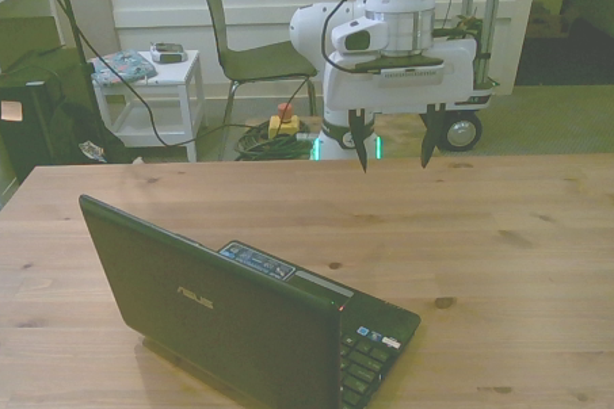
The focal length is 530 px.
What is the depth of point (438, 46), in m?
0.671
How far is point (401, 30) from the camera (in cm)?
63.5
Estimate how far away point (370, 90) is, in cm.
69.5
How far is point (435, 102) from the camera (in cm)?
71.4
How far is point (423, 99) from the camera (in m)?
0.700
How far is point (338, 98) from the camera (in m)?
0.700
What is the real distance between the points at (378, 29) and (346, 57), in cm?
5.2
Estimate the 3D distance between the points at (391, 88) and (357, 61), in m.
0.062
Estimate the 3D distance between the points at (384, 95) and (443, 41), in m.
0.100
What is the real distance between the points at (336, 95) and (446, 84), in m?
0.143
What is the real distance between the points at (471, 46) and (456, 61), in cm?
3.0
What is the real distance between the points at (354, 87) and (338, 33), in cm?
7.2
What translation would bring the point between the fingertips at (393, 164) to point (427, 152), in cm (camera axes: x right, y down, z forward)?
4.3, -1.6, -2.1
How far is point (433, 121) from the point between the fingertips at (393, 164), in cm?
8.3
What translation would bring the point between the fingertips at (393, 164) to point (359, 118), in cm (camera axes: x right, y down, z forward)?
-5.6, -6.0, -4.4
